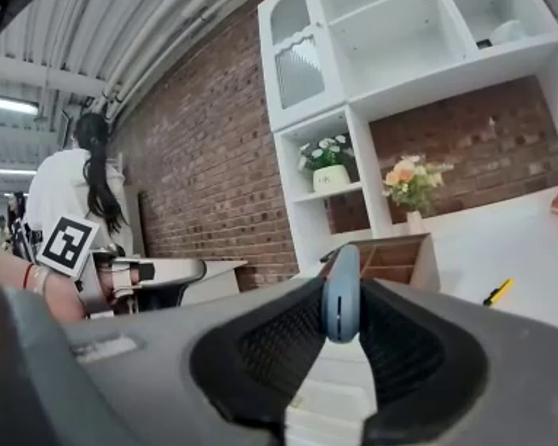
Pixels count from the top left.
When the surface at x=254, y=37 and the surface at x=376, y=314 are compared by distance to the camera, the closer is the surface at x=376, y=314.
Checking the surface at x=302, y=56 against the surface at x=149, y=131, the one with less depth is the surface at x=302, y=56.
The depth of the surface at x=542, y=142 is 392 mm.
Going straight from the surface at x=149, y=131 to the surface at x=254, y=37 covers 1538 mm.
In this image, the depth of the surface at x=179, y=204 is roughly 1807 mm.
The distance from the camera to the surface at x=153, y=67 is 1734 mm.
Between the surface at x=179, y=204 and the surface at x=153, y=67, the distance is 1326 mm.
